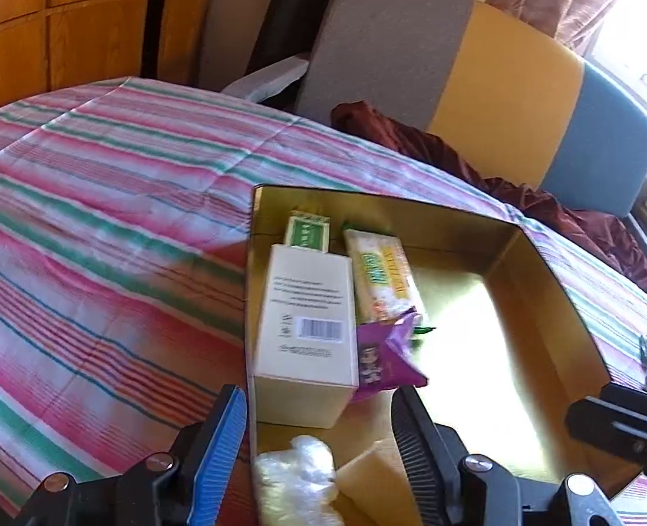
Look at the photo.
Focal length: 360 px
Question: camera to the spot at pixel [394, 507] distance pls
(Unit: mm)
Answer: 138 millimetres

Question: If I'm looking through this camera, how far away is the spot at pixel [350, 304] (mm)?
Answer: 199 millimetres

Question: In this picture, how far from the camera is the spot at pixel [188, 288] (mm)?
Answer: 249 millimetres

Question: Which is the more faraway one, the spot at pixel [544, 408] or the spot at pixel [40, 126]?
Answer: the spot at pixel [40, 126]

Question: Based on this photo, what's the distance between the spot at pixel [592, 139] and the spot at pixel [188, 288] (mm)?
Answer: 1136 millimetres

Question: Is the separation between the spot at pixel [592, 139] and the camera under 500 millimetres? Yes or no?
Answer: no

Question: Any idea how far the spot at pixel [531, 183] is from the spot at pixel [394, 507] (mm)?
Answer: 1039 millimetres

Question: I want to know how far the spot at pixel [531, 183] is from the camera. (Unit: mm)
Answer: 925 millimetres

